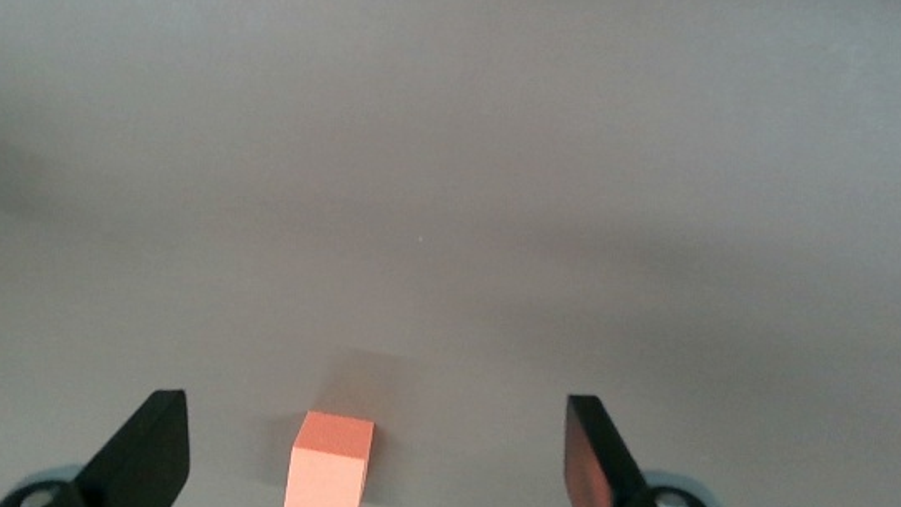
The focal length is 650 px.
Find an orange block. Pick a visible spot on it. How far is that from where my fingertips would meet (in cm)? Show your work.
Where the fingertips would meet: pixel (382, 406), depth ≈ 16.4 cm
Orange block: pixel (329, 471), depth ≈ 51.9 cm
Forward = object depth - fingertip depth = 51.9 - 16.4 = 35.5 cm
Right of the fingertips ≈ -6.6 cm
Down from the fingertips ≈ 18.3 cm
Distance = √(forward² + right² + down²) = √(35.5² + (-6.6)² + 18.3²) = 40.5 cm
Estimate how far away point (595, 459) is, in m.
0.12
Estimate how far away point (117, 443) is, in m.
0.12
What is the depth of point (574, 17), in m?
0.51
